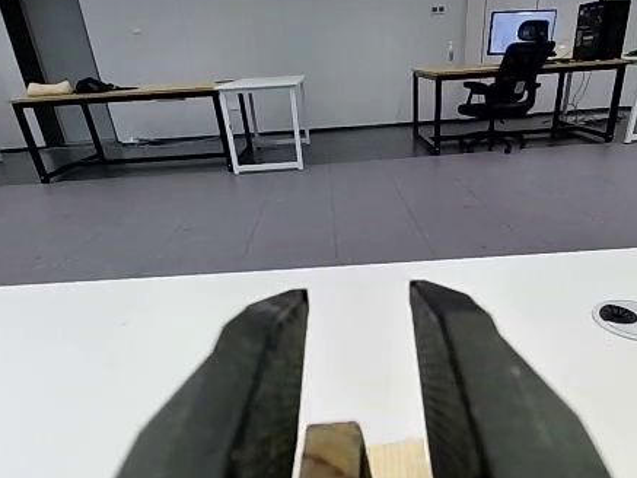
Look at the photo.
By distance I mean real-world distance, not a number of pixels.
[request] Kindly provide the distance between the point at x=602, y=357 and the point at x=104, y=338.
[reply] Roughly 436 mm.
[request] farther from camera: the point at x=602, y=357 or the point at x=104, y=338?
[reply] The farther one is the point at x=104, y=338.
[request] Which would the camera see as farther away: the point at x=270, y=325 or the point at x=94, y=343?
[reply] I think the point at x=94, y=343.
